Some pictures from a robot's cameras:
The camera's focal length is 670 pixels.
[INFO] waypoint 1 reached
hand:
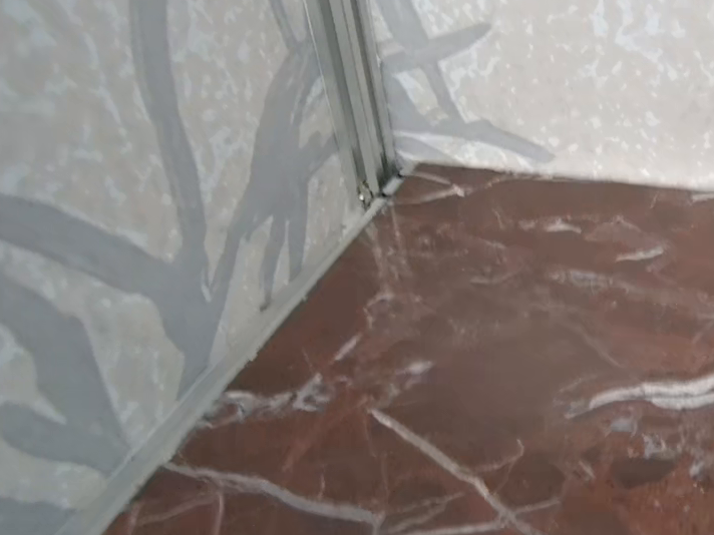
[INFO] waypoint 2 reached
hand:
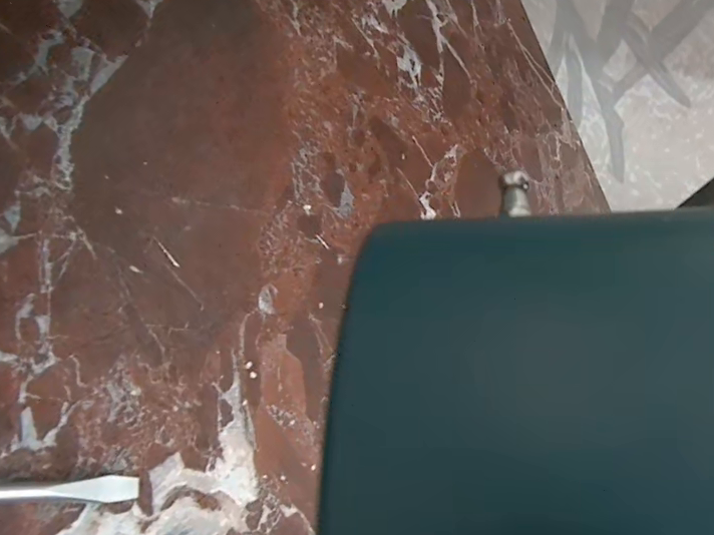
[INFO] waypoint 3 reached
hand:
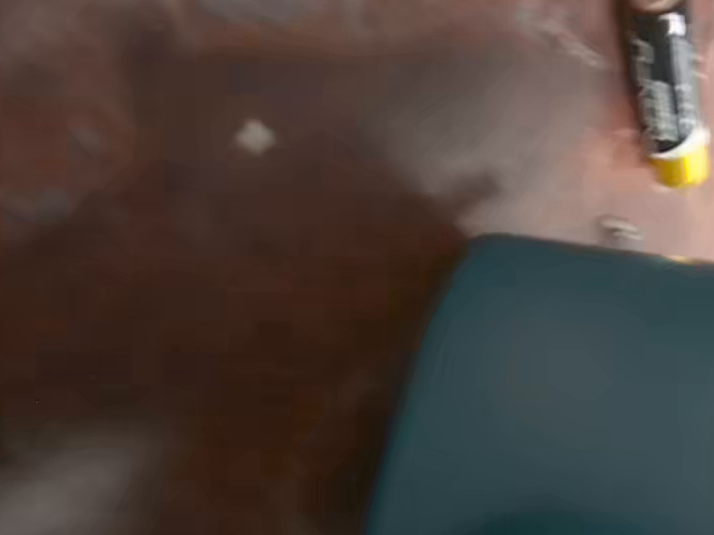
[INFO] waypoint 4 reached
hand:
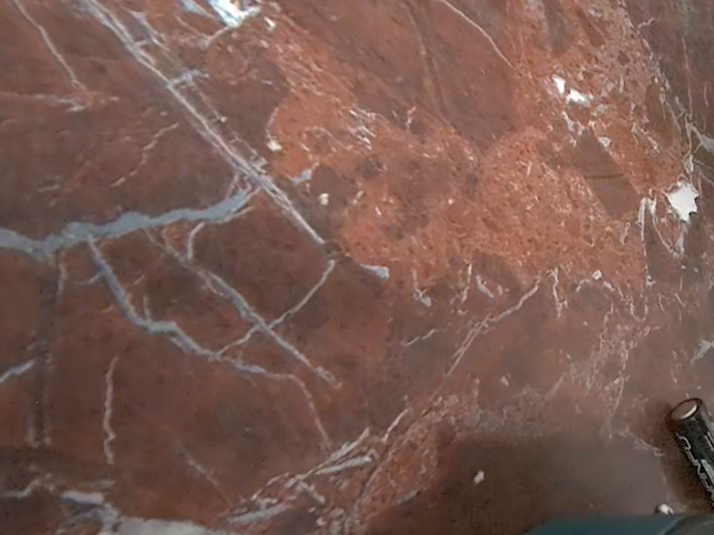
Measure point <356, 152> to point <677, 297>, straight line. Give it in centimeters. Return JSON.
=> {"estimate_cm": 13}
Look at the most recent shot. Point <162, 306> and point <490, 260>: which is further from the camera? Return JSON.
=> {"estimate": "point <490, 260>"}
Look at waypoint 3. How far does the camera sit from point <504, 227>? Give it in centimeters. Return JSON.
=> {"estimate_cm": 12}
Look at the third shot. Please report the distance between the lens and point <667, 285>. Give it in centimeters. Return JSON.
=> {"estimate_cm": 9}
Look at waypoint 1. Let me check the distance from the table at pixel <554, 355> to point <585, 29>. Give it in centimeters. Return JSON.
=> {"estimate_cm": 23}
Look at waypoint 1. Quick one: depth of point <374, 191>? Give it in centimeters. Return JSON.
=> {"estimate_cm": 56}
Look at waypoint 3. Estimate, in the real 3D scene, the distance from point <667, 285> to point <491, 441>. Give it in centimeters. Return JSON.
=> {"estimate_cm": 3}
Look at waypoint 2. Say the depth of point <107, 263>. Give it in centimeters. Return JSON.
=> {"estimate_cm": 25}
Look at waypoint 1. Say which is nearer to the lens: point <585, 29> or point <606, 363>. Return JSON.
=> {"estimate": "point <606, 363>"}
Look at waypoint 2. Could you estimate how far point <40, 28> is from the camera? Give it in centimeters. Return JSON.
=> {"estimate_cm": 26}
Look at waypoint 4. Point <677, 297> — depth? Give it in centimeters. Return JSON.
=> {"estimate_cm": 23}
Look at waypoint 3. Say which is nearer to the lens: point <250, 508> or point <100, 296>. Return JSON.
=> {"estimate": "point <100, 296>"}
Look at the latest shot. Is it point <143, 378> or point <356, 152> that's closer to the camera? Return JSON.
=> {"estimate": "point <143, 378>"}
